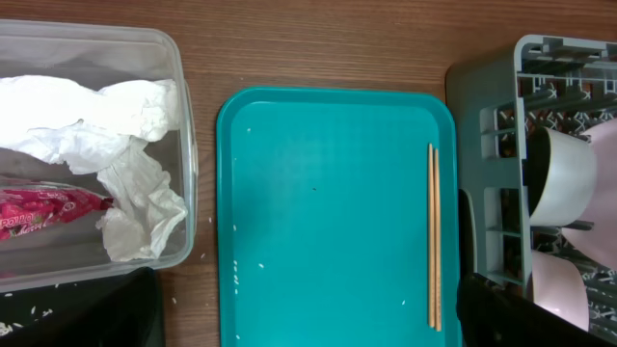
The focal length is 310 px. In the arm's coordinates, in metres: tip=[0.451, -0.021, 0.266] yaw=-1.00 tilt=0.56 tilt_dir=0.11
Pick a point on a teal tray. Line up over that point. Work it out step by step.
Teal tray: pixel (322, 148)
Going straight down, the gripper lands at: (244, 213)
Offset right in the picture ~ 0.092 m
Offset up in the picture ~ 0.078 m
Picture right, in the arm's axes = (cos(yaw), sin(yaw)) = (cos(-1.00), sin(-1.00)) = (0.540, -0.841)
Picture up, in the arm's axes = (-sin(yaw), cos(yaw)) = (0.841, 0.540)
Move = offset right * picture right + offset up * picture up = 0.092 * (0.540, -0.841) + 0.078 * (0.841, 0.540) = (0.115, -0.035) m
Target = tip + move = (0.451, -0.021) + (0.115, -0.035) = (0.566, -0.056) m
Length of the move = sqrt(0.115**2 + (-0.035)**2) = 0.120 m
Lined up before the move (within 0.02 m)? 0.120 >= 0.02, so no
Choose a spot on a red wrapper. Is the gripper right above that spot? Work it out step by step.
Red wrapper: pixel (40, 203)
Going straight down, the gripper lands at: (244, 213)
Offset right in the picture ~ -0.163 m
Offset up in the picture ~ 0.016 m
Picture right, in the arm's axes = (cos(yaw), sin(yaw)) = (cos(-1.00), sin(-1.00)) = (0.540, -0.841)
Picture up, in the arm's axes = (-sin(yaw), cos(yaw)) = (0.841, 0.540)
Move = offset right * picture right + offset up * picture up = -0.163 * (0.540, -0.841) + 0.016 * (0.841, 0.540) = (-0.075, 0.146) m
Target = tip + move = (0.451, -0.021) + (-0.075, 0.146) = (0.376, 0.125) m
Length of the move = sqrt((-0.075)**2 + 0.146**2) = 0.164 m
Lined up (within 0.02 m)? 0.164 >= 0.02, so no
